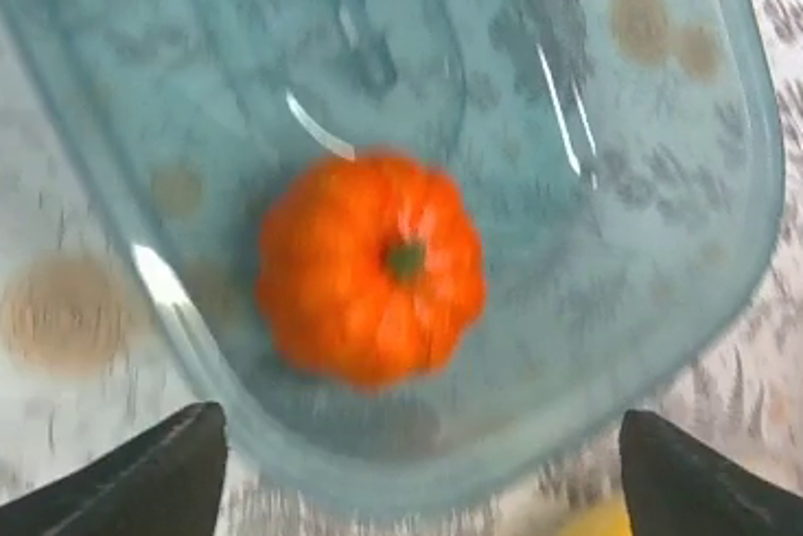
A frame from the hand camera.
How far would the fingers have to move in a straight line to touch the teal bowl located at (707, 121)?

33.5 centimeters

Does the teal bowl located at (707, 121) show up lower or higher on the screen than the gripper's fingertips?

higher

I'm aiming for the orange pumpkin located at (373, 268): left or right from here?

left

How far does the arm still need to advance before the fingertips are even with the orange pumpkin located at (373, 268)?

10.5 centimeters

